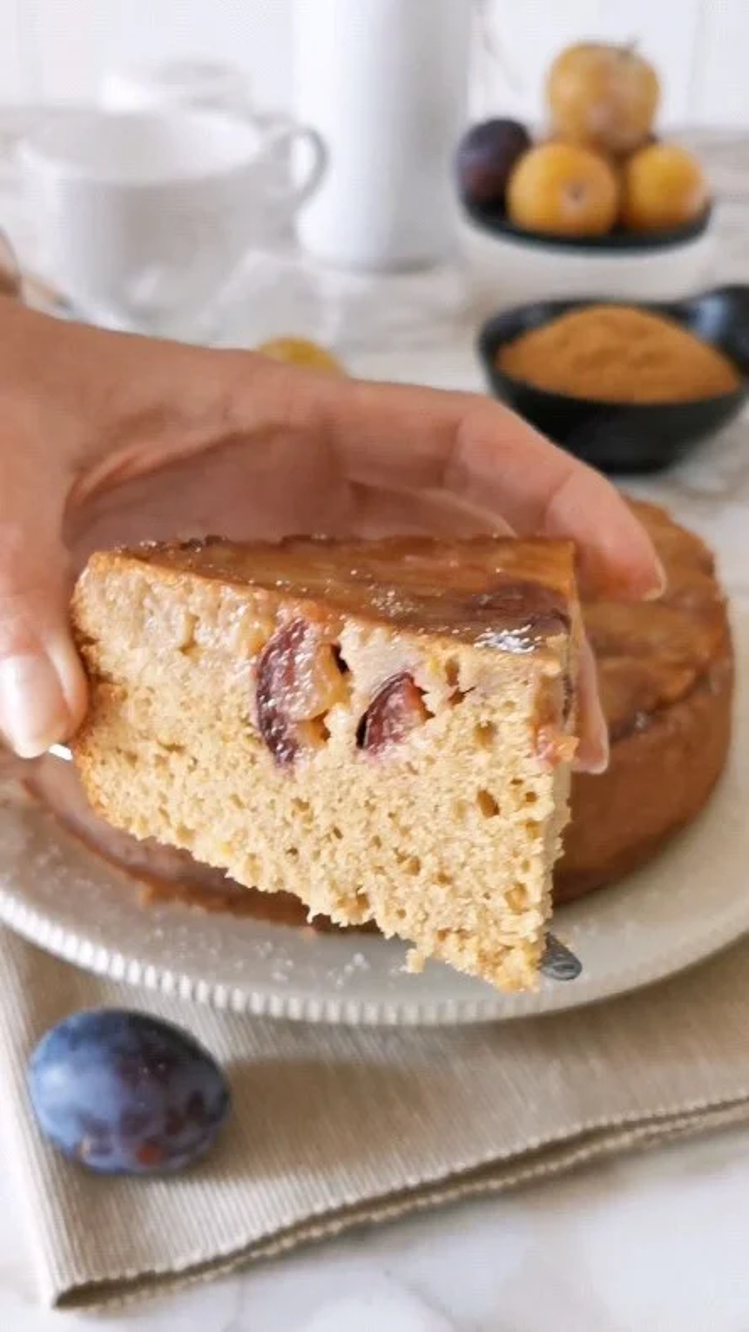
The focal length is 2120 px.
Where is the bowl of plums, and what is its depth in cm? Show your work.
Position in the image: (584, 191)
Endpoints: (486, 309), (658, 80)
Size in pixels = √((658 - 486)² + (309 - 80)²) = 286 px
Physical size ≈ 11.1 cm
Distance from the camera = focal length × physical size / size in pixels = 2120 × 11.1 / 286 = 82.3 cm
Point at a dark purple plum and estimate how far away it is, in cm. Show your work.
Position in the image: (127, 1093)
Endpoints: (29, 1064), (223, 1121)
Size in pixels = √((223 - 29)² + (1121 - 1064)²) = 202 px
Physical size ≈ 4.7 cm
Distance from the camera = focal length × physical size / size in pixels = 2120 × 4.7 / 202 = 49.3 cm
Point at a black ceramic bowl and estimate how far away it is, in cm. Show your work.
Position in the image: (587, 243)
Endpoints: (471, 220), (700, 235)
Size in pixels = √((700 - 471)² + (235 - 220)²) = 229 px
Physical size ≈ 8.8 cm
Distance from the camera = focal length × physical size / size in pixels = 2120 × 8.8 / 229 = 81.5 cm
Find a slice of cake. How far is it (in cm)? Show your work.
Position in the image: (346, 725)
Endpoints: (78, 628), (564, 806)
Size in pixels = √((564 - 78)² + (806 - 628)²) = 518 px
Physical size ≈ 12.0 cm
Distance from the camera = focal length × physical size / size in pixels = 2120 × 12.0 / 518 = 49.1 cm
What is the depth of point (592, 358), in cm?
73.7
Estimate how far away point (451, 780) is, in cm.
47.9
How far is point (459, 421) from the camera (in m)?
0.580
